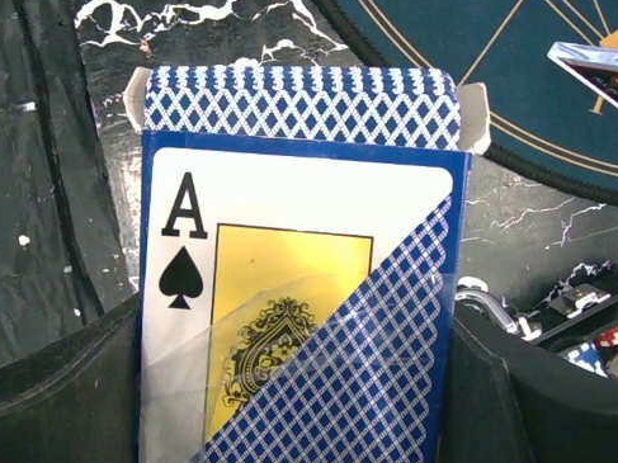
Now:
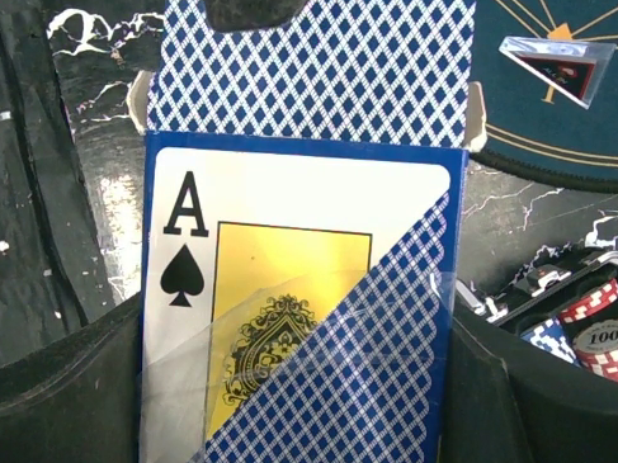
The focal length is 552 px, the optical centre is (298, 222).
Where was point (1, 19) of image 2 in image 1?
[29, 6]
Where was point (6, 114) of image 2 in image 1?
[31, 105]
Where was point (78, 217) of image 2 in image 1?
[100, 214]
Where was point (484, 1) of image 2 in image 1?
[534, 4]
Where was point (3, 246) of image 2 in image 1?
[23, 240]
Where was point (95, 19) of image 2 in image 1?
[125, 9]
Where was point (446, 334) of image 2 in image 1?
on the gripper
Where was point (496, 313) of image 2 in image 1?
[529, 334]
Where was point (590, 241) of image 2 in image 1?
out of view
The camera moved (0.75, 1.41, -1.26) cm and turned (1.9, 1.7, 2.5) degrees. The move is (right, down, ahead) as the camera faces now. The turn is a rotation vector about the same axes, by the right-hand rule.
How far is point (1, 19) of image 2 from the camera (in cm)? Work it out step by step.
Same point in image 1: (29, 6)
Lens distortion: small
Corrected for the turn = (29, 6) rotated by (-1.9, -1.7, -2.5) degrees = (3, 36)
Parallax in y = 36 - 19 = 17 px
Pixels from centre = 36 - 222 = -186 px
Depth = (focal length * move down - pixels from centre * move ahead) / parallax = (552 * 1.41 - (-186) * (-1.26)) / 17 = (778.32 - 234.36) / 17 = 543.96 / 17 = 32.0 cm
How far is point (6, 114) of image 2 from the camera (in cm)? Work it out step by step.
Same point in image 1: (31, 105)
Lens distortion: small
Corrected for the turn = (31, 105) rotated by (-1.9, -1.7, -2.5) degrees = (8, 135)
Parallax in y = 135 - 114 = 21 px
Pixels from centre = 135 - 222 = -87 px
Depth = (focal length * move down - pixels from centre * move ahead) / parallax = (552 * 1.41 - (-87) * (-1.26)) / 21 = (778.32 - 109.62) / 21 = 668.7 / 21 = 31.8 cm
